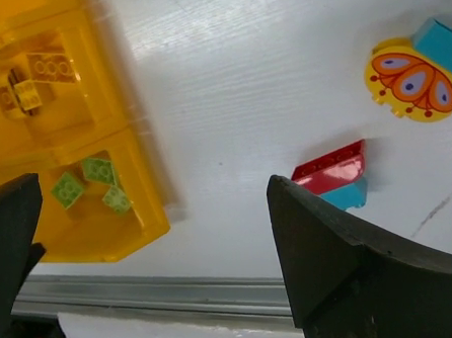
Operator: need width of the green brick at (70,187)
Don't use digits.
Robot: Three centimetres.
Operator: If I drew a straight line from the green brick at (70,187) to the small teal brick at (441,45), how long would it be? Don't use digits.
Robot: Thirty-eight centimetres.
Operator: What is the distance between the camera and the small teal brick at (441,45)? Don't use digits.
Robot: Twenty-five centimetres.
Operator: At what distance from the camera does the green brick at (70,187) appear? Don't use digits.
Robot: Forty-seven centimetres.
